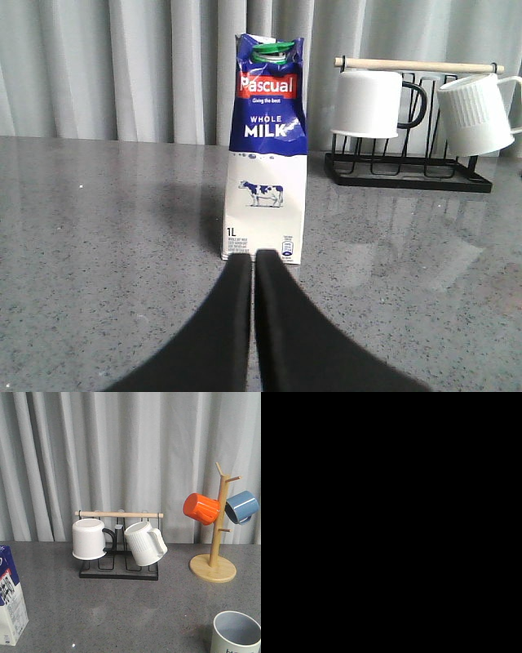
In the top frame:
From the camera's viewpoint, is the milk carton at pixel (266, 156) closer in than the point at (49, 328)? (yes/no) No.
the depth at the point at (276, 134)? (Unit: m) 0.328 m.
For this image, determine the depth of the point at (199, 56). (Unit: m) 0.721 m.
Give the depth of the point at (349, 77) relative to the camera. (Unit: m) 0.537 m.
Which would the camera see as farther away: the point at (270, 204) or the point at (73, 202)? The point at (73, 202).
need distance the milk carton at pixel (266, 156) to the point at (270, 204)
(Unit: m) 0.045 m.
